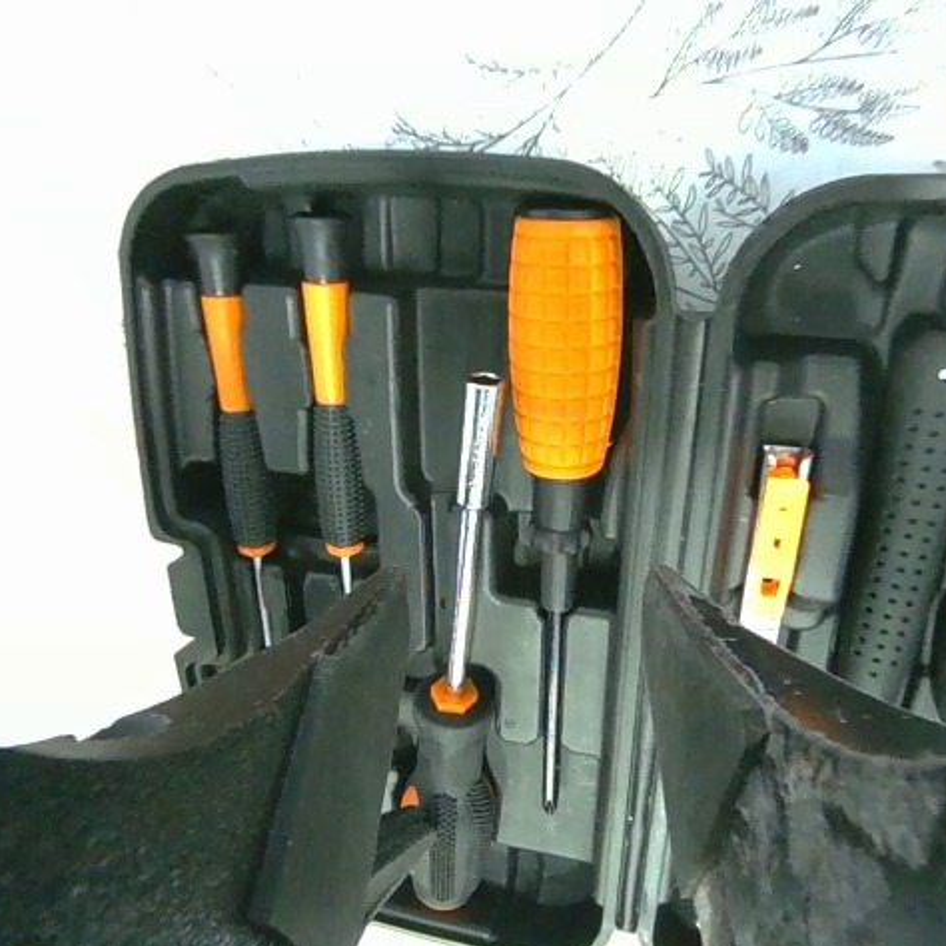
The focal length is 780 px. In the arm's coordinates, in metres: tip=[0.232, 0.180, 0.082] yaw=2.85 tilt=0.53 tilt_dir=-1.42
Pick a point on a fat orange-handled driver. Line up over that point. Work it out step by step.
Fat orange-handled driver: at (567, 248)
Where the gripper would land: (576, 484)
Error right in the image ≈ -0.003 m
Error up in the image ≈ 0.056 m
Image right, in the arm's axes = (cos(yaw), sin(yaw)) = (cos(2.85), sin(2.85)) = (-0.958, 0.287)
Image up, in the arm's axes = (-sin(yaw), cos(yaw)) = (-0.287, -0.958)
Move = error right × image right + error up × image up = -0.003 × (-0.958, 0.287) + 0.056 × (-0.287, -0.958) = (-0.013, -0.055) m
Goal = tip + move = (0.232, 0.180) + (-0.013, -0.055) = (0.219, 0.125) m
Distance to move = √((-0.013)² + (-0.055)²) = 0.057 m
Lined up before the move (within 0.02 m)? 0.057 ≥ 0.02, so no
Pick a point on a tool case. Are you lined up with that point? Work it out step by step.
Tool case: at (941, 334)
Where the gripper would land: (576, 484)
Error right in the image ≈ 0.079 m
Error up in the image ≈ 0.039 m
Image right, in the arm's axes = (cos(yaw), sin(yaw)) = (cos(2.85), sin(2.85)) = (-0.958, 0.287)
Image up, in the arm's axes = (-sin(yaw), cos(yaw)) = (-0.287, -0.958)
Move = error right × image right + error up × image up = 0.079 × (-0.958, 0.287) + 0.039 × (-0.287, -0.958) = (-0.087, -0.015) m
Goal = tip + move = (0.232, 0.180) + (-0.087, -0.015) = (0.145, 0.165) m
Distance to move = √((-0.087)² + (-0.015)²) = 0.088 m
Lined up (within 0.02 m)? 0.088 ≥ 0.02, so no
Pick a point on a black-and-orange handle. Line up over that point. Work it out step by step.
Black-and-orange handle: at (336, 454)
Where the gripper would land: (576, 484)
Error right in the image ≈ -0.065 m
Error up in the image ≈ 0.002 m
Image right, in the arm's axes = (cos(yaw), sin(yaw)) = (cos(2.85), sin(2.85)) = (-0.958, 0.287)
Image up, in the arm's axes = (-sin(yaw), cos(yaw)) = (-0.287, -0.958)
Move = error right × image right + error up × image up = -0.065 × (-0.958, 0.287) + 0.002 × (-0.287, -0.958) = (0.062, -0.021) m
Goal = tip + move = (0.232, 0.180) + (0.062, -0.021) = (0.294, 0.159) m
Distance to move = √(0.062² + (-0.021)²) = 0.065 m
Lined up before the move (within 0.02 m)? 0.065 ≥ 0.02, so no
